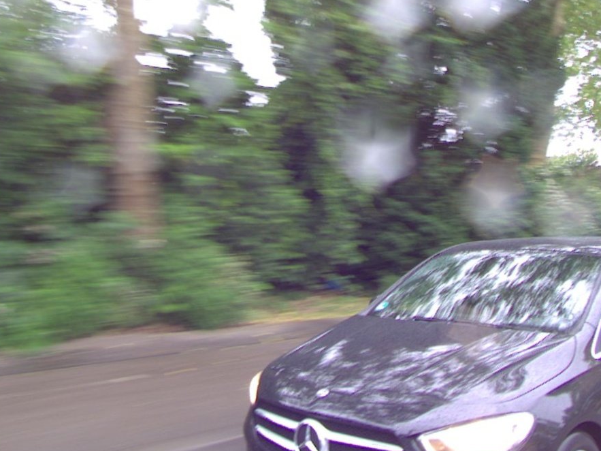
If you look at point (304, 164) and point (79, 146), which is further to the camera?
point (304, 164)

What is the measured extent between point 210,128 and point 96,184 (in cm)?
226

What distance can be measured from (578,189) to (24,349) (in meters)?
14.4

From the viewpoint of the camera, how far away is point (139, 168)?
391 inches

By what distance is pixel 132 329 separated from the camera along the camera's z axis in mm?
8963

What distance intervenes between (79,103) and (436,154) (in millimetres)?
6818

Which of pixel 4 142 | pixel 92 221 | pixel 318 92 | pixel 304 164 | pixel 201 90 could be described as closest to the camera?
pixel 4 142

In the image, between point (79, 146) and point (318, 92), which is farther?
point (318, 92)

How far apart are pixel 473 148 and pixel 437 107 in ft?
5.10

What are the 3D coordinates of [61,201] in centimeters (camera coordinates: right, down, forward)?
(-372, -35, 1035)

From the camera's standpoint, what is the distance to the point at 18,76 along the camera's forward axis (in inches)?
341

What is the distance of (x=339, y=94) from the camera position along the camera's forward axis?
12576mm

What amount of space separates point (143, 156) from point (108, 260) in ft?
6.74

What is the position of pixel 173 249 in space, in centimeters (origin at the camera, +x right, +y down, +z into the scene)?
(-174, 31, 917)

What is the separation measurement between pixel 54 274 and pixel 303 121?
21.3 feet

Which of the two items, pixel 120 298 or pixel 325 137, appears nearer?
pixel 120 298

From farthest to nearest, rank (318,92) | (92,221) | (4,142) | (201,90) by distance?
(318,92) > (201,90) > (92,221) > (4,142)

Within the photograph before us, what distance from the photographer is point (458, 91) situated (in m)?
13.2

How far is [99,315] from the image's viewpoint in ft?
27.6

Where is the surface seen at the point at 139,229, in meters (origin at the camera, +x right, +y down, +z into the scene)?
(-2.40, 0.07, 9.92)

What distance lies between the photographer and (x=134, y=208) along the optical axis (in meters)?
9.89

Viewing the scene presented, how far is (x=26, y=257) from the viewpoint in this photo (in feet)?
27.8

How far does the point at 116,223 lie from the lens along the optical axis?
824 cm
